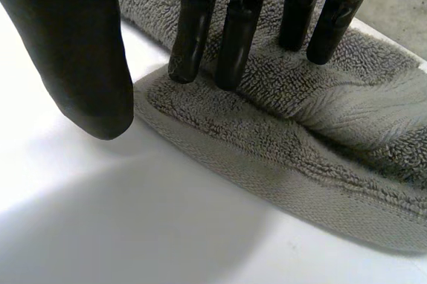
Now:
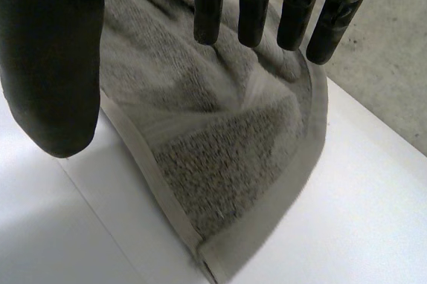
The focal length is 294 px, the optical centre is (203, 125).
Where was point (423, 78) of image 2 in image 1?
out of view
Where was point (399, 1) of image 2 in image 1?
out of view
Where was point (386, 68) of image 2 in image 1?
out of view
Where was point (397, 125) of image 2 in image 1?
out of view
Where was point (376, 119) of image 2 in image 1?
out of view
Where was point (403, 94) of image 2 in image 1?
out of view
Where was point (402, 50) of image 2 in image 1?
out of view
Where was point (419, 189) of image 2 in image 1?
out of view
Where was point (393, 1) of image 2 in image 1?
out of view
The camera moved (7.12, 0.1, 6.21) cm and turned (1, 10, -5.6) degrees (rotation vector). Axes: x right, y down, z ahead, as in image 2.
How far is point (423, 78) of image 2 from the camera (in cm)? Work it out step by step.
Same point in image 1: out of view, so can't triangulate
Depth ≈ 47.3 cm
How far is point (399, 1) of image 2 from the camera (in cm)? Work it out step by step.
Same point in image 1: out of view, so can't triangulate
Depth ≈ 46.9 cm
